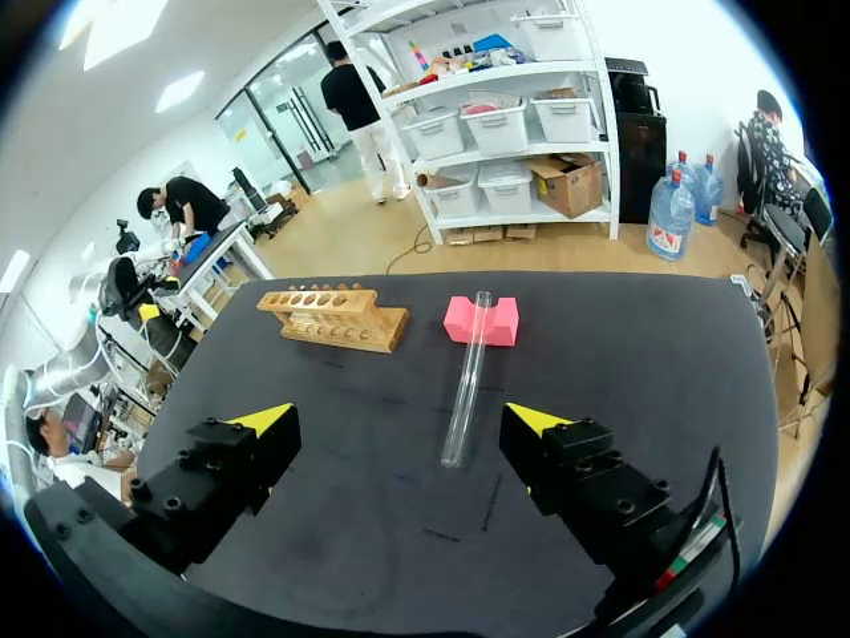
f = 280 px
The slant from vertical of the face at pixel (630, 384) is 90 deg.
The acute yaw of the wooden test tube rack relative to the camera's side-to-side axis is 13 deg.
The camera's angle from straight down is 44 deg.
